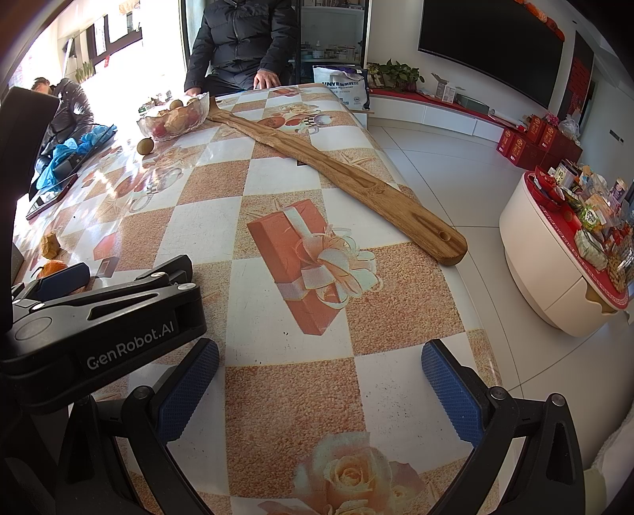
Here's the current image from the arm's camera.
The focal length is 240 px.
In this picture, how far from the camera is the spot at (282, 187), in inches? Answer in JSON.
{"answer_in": 7.5}
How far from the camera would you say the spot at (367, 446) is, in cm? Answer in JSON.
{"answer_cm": 8.5}
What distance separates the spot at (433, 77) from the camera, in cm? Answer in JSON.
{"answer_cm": 143.0}
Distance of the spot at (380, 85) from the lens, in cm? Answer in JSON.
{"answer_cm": 150.5}
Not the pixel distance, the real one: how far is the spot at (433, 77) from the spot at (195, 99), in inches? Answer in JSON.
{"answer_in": 84.2}
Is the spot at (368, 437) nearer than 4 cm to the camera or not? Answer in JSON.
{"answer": false}
